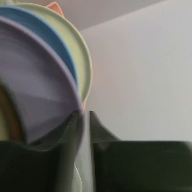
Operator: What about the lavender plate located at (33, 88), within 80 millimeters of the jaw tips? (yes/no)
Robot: Yes.
